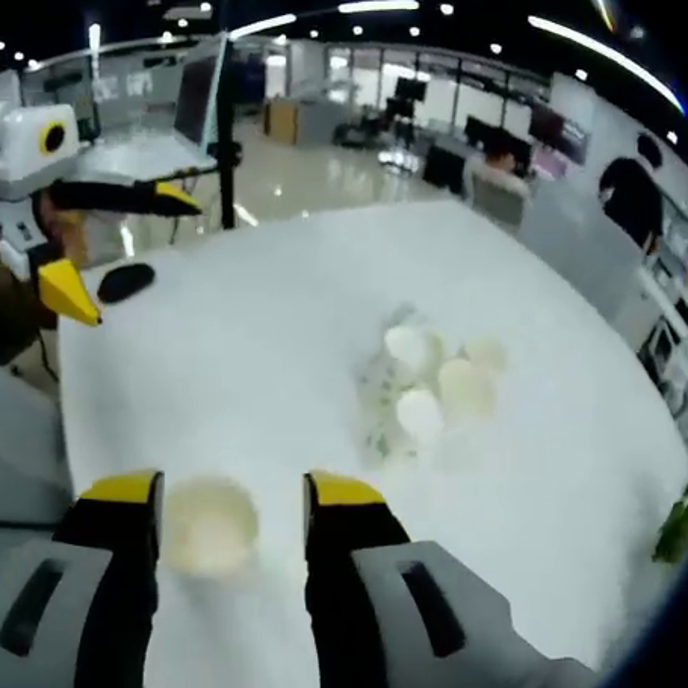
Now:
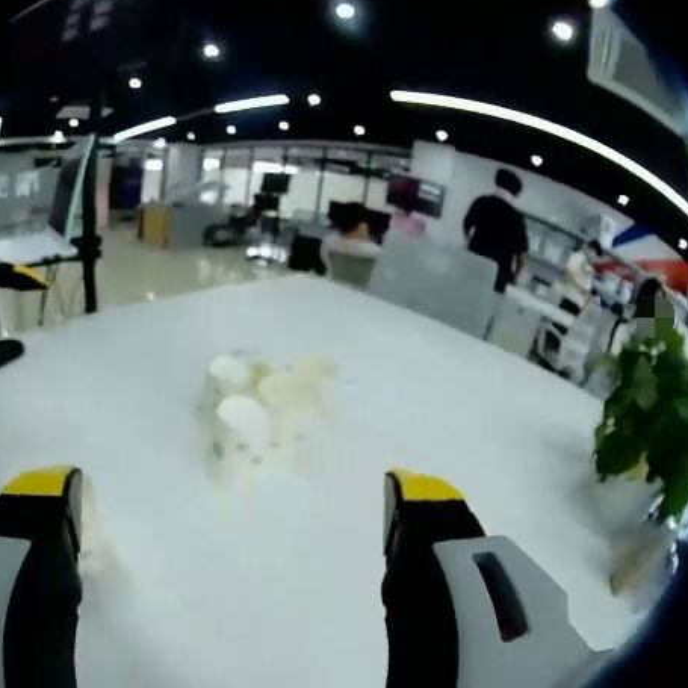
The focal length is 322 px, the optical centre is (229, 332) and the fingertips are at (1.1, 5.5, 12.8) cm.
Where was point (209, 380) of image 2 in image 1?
[382, 356]
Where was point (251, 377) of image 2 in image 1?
[429, 360]
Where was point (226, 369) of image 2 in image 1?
[402, 345]
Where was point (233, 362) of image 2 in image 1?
[409, 333]
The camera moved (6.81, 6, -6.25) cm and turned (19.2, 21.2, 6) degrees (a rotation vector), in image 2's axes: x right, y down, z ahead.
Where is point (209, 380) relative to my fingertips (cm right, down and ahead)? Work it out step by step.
Match in image 1: (382, 356)
Lens distortion: small
Corrected for the turn = (382, 356) rotated by (-19.2, -21.2, -6) degrees = (265, 454)
Disparity in y = 454 - 380 = 74 px
Pixels from centre = 454 - 332 = 122 px
Depth = (focal length * move down - pixels from centre * move ahead) / disparity = (322 * 6 - 122 * (-6.25)) / 74 = (1932 - (-762.5)) / 74 = 2694.5 / 74 = 36.4 cm
Right of the camera = (x - centre x) * depth / focal length = (209 - 229) * 36.4 / 322 = -2.3 cm
Down from the camera = (y - centre y) * depth / focal length = (380 - 332) * 36.4 / 322 = 5.4 cm
Offset = (right, down, depth) - fingertips = (-2.3, 5.4, 36.4) - (1.1, 5.5, 12.8) = (-3.4, -0.1, 23.6) cm
Would closing now pinch that exact spot? no
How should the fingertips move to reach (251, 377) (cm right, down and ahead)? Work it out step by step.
Match in image 1: (429, 360)
Lens distortion: large, but it mostly cancels out here
Corrected for the turn = (429, 360) rotated by (-19.2, -21.2, -6) degrees = (304, 450)
Disparity in y = 450 - 377 = 73 px
Pixels from centre = 450 - 332 = 118 px
Depth = (focal length * move down - pixels from centre * move ahead) / disparity = (322 * 6 - 118 * (-6.25)) / 73 = (1932 - (-737.5)) / 73 = 2669.5 / 73 = 36.6 cm
Right of the camera = (x - centre x) * depth / focal length = (251 - 229) * 36.6 / 322 = 2.5 cm
Down from the camera = (y - centre y) * depth / focal length = (377 - 332) * 36.6 / 322 = 5.1 cm
Offset = (right, down, depth) - fingertips = (2.5, 5.1, 36.6) - (1.1, 5.5, 12.8) = (1.4, -0.4, 23.8) cm
Would closing now pinch that exact spot? no
